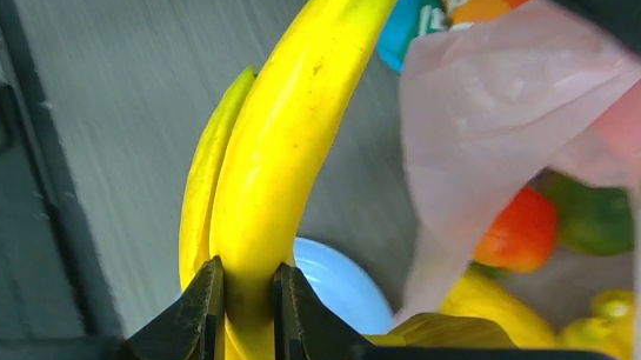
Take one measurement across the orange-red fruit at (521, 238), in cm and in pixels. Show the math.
Actual span ≈ 5.9 cm
Edge pixels: (501, 268), (549, 199)
Span in the image = √((549 - 501)² + (268 - 199)²) = 84 px
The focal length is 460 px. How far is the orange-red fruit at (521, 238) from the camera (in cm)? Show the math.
Distance from the camera = focal length × actual span / span in the image = 460 × 5.9 / 84 = 32.3 cm
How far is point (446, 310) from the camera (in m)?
0.34
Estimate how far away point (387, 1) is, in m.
0.12
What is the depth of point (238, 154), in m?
0.13
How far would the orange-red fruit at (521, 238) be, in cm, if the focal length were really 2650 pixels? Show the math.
Distance from the camera = focal length × actual span / span in the image = 2650 × 5.9 / 84 = 186.1 cm
